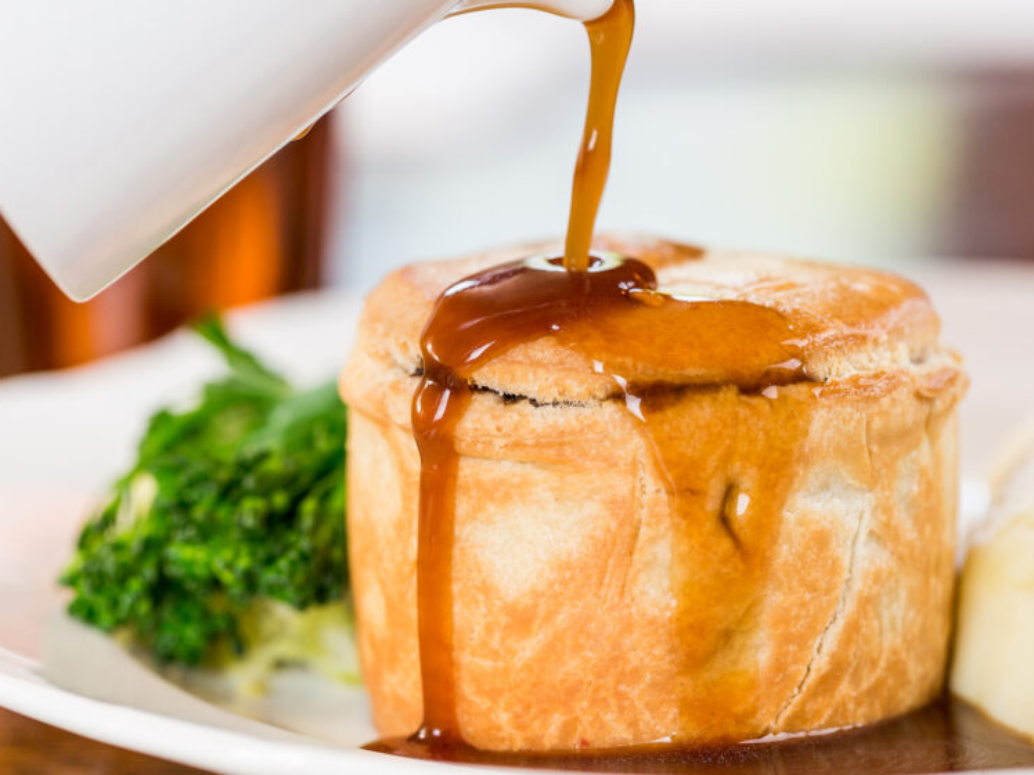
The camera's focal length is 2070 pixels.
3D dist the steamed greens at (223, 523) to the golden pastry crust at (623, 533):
3.8 inches.
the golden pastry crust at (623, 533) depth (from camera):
12.0 inches.
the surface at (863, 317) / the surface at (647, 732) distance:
2.8 inches.
